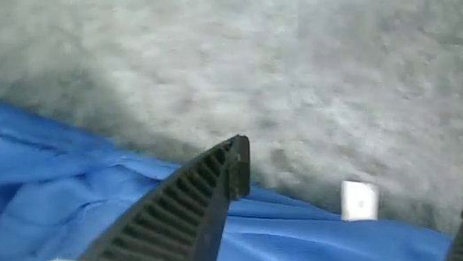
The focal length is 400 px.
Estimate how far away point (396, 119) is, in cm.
17.9
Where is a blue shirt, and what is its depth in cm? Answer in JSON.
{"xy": [80, 212], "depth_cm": 17.3}
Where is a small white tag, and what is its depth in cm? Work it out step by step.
Location: (359, 199)
Endpoints: (341, 201), (378, 201)
Size in pixels = 378 - 341 = 37 px
True size ~ 1.7 cm
Distance from the camera = focal length * true size / size in pixels = 400 * 1.7 / 37 = 18.4 cm
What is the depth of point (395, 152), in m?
0.182
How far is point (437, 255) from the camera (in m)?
0.183
